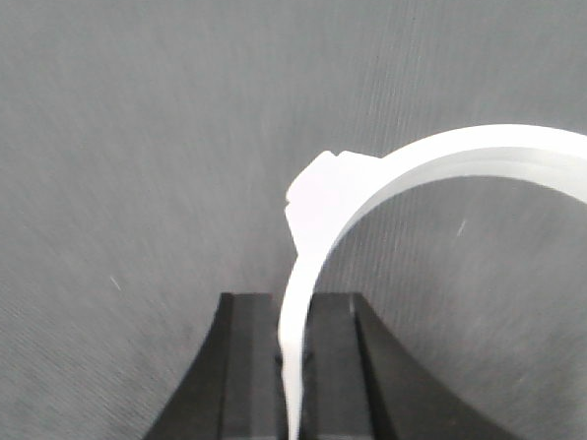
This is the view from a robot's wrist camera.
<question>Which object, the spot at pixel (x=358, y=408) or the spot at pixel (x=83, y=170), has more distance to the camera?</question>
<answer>The spot at pixel (x=83, y=170)</answer>
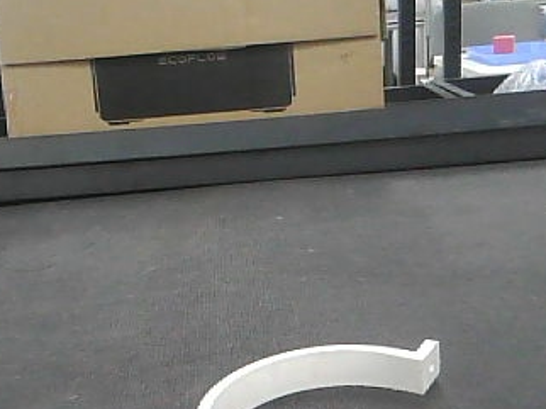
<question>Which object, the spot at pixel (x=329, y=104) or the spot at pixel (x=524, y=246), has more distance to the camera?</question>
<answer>The spot at pixel (x=329, y=104)</answer>
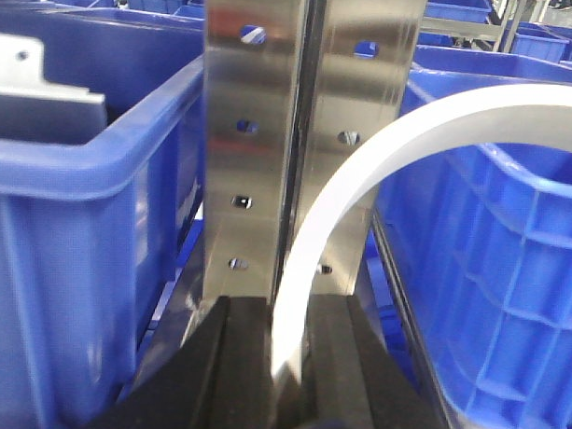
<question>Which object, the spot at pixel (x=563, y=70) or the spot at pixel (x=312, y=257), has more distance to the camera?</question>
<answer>The spot at pixel (x=563, y=70)</answer>
